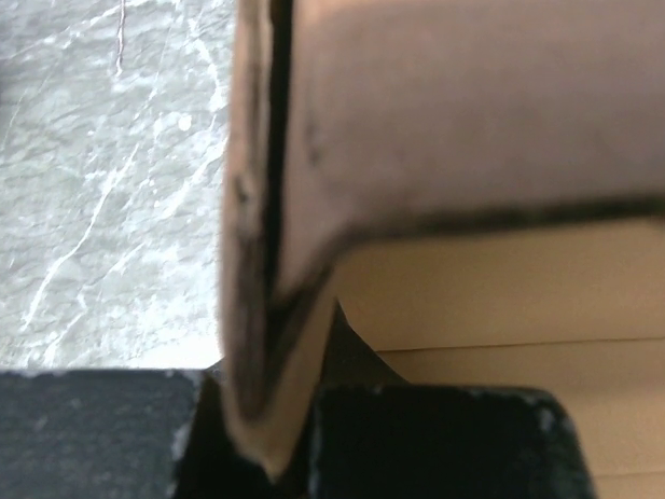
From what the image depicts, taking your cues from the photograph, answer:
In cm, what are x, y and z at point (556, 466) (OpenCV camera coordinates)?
(1.6, 1.6, 3.0)

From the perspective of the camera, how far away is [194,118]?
0.29 meters

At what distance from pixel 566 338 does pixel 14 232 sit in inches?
12.67

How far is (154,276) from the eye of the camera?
25.4cm

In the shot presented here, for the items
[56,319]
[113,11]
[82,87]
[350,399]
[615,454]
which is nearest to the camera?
[350,399]

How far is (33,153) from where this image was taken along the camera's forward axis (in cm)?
28.0

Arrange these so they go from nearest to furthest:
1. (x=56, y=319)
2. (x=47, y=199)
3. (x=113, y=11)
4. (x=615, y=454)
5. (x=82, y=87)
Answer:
(x=615, y=454) < (x=56, y=319) < (x=47, y=199) < (x=82, y=87) < (x=113, y=11)

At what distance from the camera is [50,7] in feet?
1.05

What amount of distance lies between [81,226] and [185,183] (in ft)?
0.23

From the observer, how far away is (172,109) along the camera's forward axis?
0.29 meters

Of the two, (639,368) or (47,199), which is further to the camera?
(47,199)

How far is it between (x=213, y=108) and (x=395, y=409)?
294 millimetres

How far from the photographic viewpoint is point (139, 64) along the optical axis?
0.993 ft

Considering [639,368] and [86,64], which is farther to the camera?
[86,64]

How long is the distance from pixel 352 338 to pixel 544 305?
0.10 metres

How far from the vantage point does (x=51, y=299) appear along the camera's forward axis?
0.25m

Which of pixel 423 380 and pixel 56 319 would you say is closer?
pixel 423 380

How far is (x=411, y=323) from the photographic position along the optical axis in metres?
0.17

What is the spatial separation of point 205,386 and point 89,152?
296 mm

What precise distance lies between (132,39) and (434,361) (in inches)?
12.09

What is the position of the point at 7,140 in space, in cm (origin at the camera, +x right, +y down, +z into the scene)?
(-22.1, -7.4, 28.4)

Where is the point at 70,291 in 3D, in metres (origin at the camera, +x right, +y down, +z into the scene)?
(-0.157, 0.025, 0.251)

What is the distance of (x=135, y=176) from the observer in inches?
10.82
